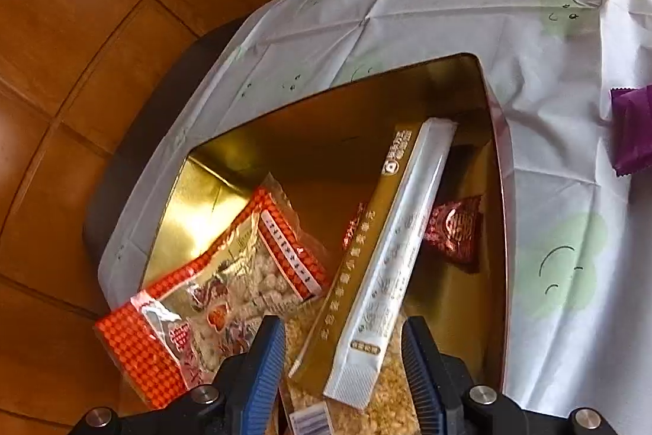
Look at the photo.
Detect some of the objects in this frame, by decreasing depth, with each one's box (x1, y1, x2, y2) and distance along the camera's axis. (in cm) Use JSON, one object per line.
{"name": "red snack bag", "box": [96, 181, 328, 408], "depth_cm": 27.4}
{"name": "red snack bag", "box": [342, 196, 482, 265], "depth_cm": 18.3}
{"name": "white and gold packet", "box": [289, 118, 457, 410], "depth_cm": 16.0}

